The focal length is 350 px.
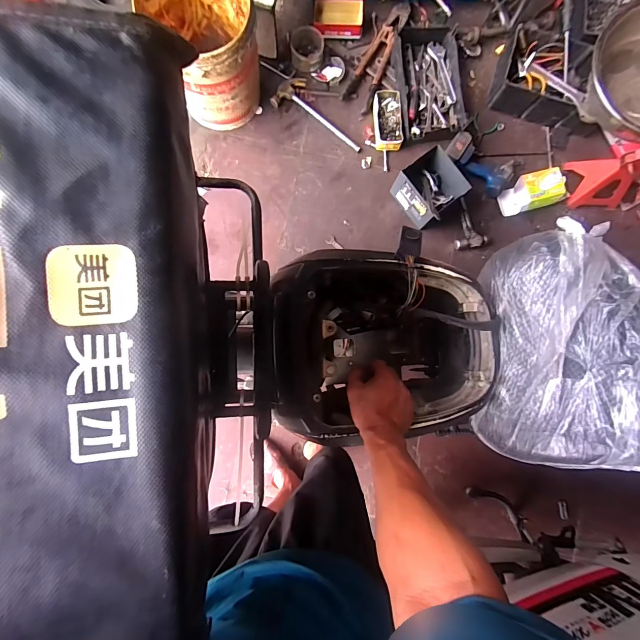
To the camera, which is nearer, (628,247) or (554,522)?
(554,522)

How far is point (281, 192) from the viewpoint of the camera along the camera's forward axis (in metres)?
1.247

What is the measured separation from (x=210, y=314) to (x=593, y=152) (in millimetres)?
1496

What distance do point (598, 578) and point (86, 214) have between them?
1.073m

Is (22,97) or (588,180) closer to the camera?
(22,97)

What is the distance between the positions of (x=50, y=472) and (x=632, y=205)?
1.773 m

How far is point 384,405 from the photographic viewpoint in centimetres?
46.5

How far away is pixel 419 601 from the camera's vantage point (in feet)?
0.855

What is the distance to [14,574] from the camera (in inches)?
7.61

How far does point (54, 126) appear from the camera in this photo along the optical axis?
21.2cm

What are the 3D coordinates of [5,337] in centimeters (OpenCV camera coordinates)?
(-18.2, 1.0, 20.1)

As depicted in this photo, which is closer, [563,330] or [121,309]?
[121,309]

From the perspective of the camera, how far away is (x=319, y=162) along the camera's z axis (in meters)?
1.238

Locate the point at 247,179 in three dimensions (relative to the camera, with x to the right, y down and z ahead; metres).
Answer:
(-0.262, -0.507, 1.250)

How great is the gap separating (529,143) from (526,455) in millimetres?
1210

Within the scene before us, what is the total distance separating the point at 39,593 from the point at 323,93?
1446 mm

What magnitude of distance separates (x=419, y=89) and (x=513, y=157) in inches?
17.07

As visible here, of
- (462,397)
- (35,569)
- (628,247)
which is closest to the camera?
(35,569)

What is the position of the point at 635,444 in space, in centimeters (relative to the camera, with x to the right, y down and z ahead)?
(43.4, 17.2, 47.9)

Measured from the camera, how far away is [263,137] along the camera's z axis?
4.136ft

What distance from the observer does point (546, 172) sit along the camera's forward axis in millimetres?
1229

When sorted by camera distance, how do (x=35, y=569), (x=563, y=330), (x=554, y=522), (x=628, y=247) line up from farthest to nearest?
1. (x=628, y=247)
2. (x=554, y=522)
3. (x=563, y=330)
4. (x=35, y=569)

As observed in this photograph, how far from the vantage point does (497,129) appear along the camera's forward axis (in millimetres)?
1275
